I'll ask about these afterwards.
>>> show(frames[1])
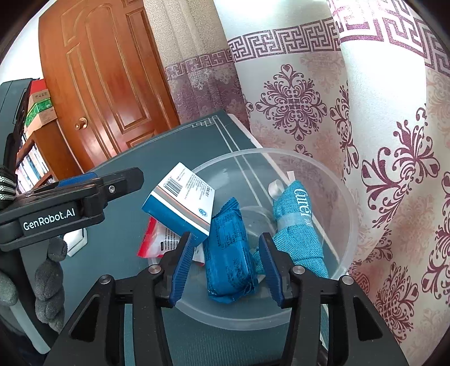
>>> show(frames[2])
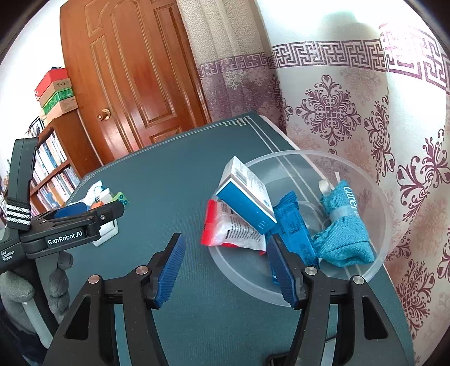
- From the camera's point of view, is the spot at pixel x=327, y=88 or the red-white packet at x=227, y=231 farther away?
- the spot at pixel x=327, y=88
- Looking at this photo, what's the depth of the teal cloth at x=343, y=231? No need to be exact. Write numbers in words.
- thirteen centimetres
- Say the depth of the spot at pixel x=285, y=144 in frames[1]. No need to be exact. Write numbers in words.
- thirty-three centimetres
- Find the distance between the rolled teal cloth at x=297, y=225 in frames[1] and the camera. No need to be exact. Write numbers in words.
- thirteen centimetres
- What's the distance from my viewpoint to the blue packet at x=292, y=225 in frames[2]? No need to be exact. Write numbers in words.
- sixteen centimetres
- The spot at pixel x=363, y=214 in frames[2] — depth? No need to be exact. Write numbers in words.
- seventeen centimetres
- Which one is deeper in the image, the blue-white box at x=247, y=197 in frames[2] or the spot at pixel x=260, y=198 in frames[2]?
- the spot at pixel x=260, y=198 in frames[2]
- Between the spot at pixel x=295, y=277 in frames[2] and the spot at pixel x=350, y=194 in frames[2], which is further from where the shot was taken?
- the spot at pixel x=350, y=194 in frames[2]
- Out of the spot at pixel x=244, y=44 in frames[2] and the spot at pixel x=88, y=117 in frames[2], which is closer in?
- the spot at pixel x=244, y=44 in frames[2]
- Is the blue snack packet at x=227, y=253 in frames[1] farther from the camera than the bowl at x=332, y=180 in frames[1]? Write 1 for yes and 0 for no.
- 0
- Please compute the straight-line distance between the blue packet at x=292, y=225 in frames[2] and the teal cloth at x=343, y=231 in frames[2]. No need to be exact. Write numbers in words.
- five centimetres
